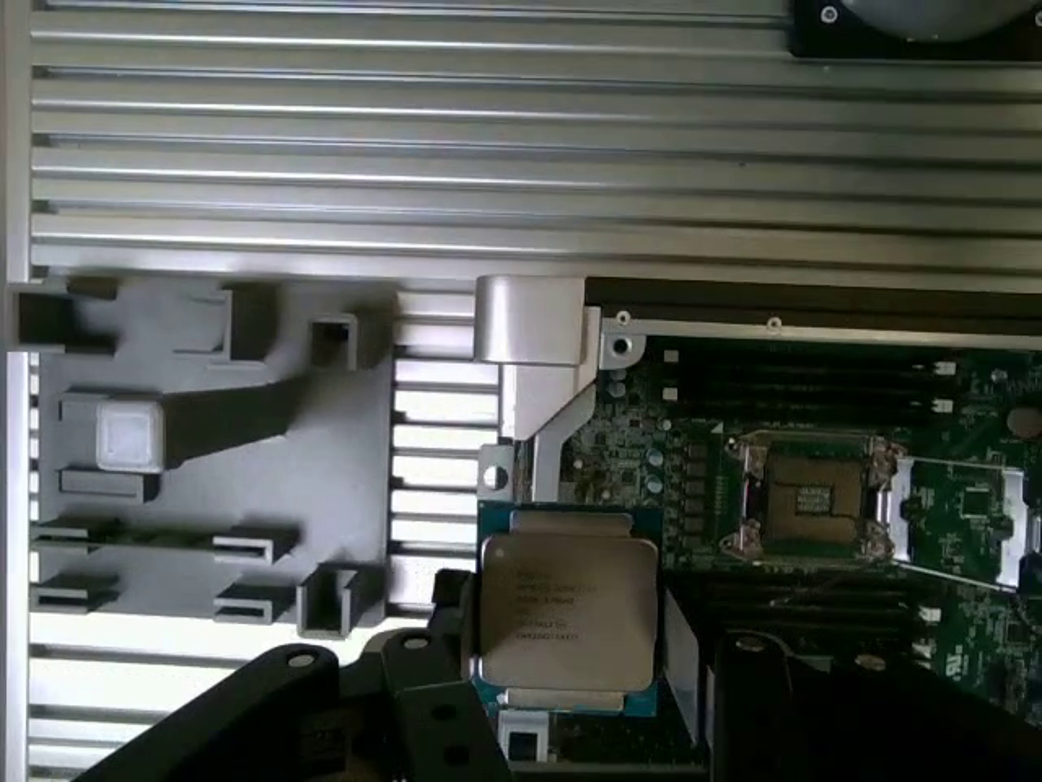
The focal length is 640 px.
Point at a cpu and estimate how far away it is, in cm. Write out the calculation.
Location: (567, 613)
Edge pixels: (566, 711), (570, 510)
Size in the image = sqrt((570 - 566)**2 + (711 - 510)**2) = 201 px
Real size ~ 4.4 cm
Distance = focal length * real size / size in the image = 640 * 4.4 / 201 = 14.0 cm
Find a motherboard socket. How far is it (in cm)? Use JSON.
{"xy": [814, 496], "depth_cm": 35.9}
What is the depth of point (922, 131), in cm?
37.2
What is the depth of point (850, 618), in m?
0.36
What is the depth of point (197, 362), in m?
0.38
